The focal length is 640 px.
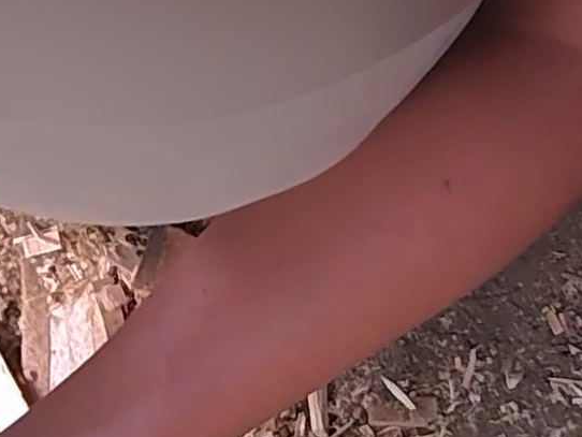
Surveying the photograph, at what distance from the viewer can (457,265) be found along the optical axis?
16.9 cm

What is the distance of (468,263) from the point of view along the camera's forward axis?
0.169 m

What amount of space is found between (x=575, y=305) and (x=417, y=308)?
1.043ft

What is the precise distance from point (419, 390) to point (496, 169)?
305mm

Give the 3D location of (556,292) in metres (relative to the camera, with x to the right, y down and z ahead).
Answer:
(0.195, 0.054, 0.449)

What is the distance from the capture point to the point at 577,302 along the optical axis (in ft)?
1.448

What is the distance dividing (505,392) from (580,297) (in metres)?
0.088

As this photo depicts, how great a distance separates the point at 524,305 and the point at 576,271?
0.045 metres

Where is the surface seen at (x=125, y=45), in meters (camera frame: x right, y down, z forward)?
(-0.027, -0.029, 0.112)

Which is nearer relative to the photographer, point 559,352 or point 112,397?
point 112,397

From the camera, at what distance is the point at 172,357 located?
0.176 m

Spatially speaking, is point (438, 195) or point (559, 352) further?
point (559, 352)

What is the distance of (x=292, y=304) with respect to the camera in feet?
0.561

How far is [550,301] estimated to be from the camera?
0.449 m

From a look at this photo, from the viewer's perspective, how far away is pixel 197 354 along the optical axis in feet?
0.571

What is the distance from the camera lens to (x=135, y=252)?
1.585 feet

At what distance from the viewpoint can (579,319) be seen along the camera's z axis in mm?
438

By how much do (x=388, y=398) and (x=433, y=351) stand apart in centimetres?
4.9

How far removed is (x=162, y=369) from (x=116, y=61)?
3.68 inches

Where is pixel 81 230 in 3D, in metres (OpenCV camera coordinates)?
(-0.156, 0.010, 0.493)
